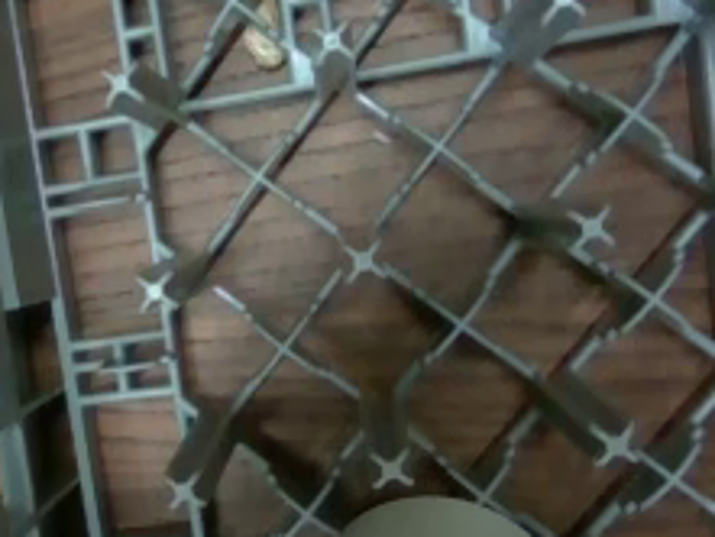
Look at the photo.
- pixel <56, 464> depth value (m): 0.33
- pixel <480, 347> distance to camera (m): 0.35
- pixel <56, 435> observed depth (m): 0.34
- pixel <30, 59> depth value (m): 0.34
- distance from pixel <56, 435> to pixel <198, 318> (m): 0.06
